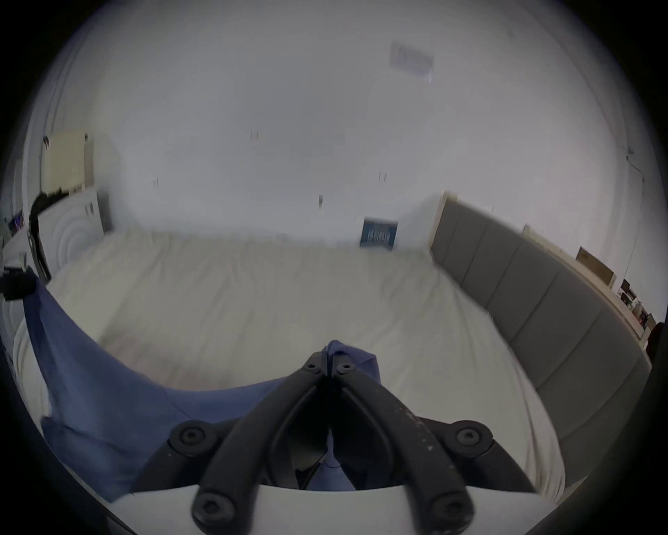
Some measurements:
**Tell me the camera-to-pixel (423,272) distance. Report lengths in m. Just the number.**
0.745

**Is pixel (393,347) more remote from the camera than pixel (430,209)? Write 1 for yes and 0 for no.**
0

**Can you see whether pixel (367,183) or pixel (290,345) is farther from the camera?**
pixel (367,183)

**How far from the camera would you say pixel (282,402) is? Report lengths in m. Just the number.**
0.061

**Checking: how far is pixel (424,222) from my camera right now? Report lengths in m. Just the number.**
0.958

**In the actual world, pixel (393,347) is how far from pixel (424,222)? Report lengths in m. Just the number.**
0.768

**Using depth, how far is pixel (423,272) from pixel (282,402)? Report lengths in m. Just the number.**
0.784

